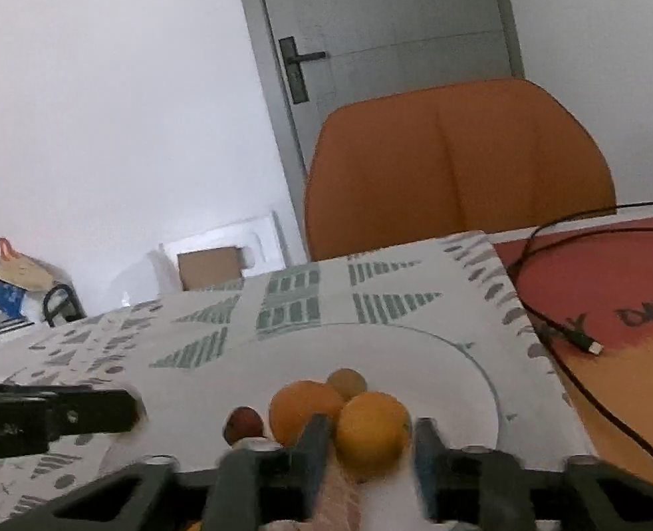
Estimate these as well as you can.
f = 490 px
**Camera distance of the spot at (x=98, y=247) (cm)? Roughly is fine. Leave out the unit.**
188

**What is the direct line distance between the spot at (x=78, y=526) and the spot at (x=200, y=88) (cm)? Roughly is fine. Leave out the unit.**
179

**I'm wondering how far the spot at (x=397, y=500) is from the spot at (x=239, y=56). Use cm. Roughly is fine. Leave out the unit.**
168

